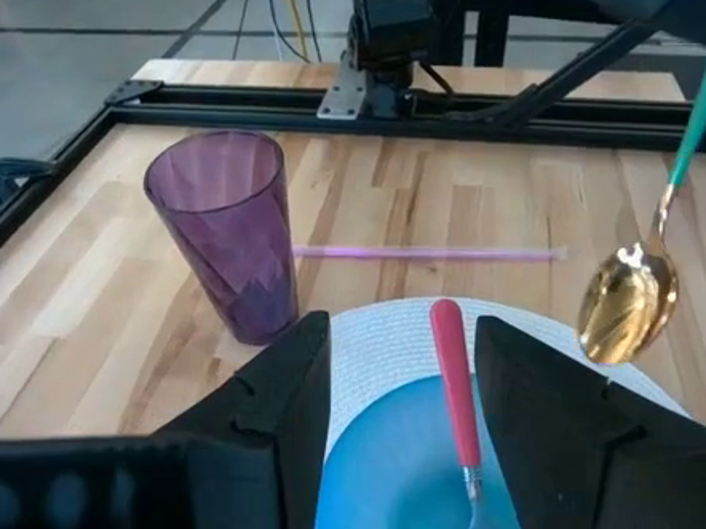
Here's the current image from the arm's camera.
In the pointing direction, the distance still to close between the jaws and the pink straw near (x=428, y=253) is 353 millimetres.
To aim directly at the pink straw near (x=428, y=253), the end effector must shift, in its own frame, down.
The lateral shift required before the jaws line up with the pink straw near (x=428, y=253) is 52 millimetres to the right.
